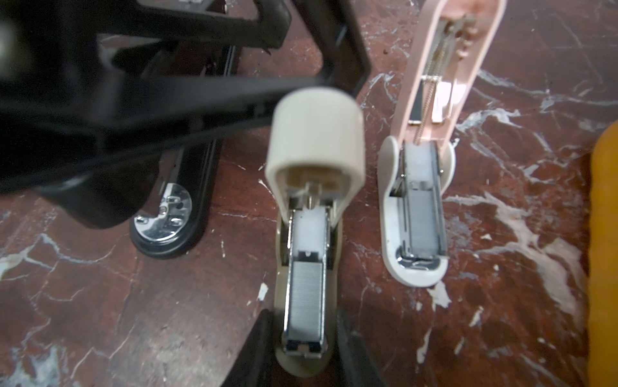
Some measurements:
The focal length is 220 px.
Operator: Distance of the stapler seen at (x=458, y=24) from the lens?
Robot: 3 inches
Operator: I'd like to know the vertical offset, gripper frame, from my fingers' line to the stapler seen at (x=458, y=24).
Robot: 4 inches up
Operator: In the left-right direction, how far is the stapler seen at (x=458, y=24) from the fingers?
Robot: 2 inches to the right
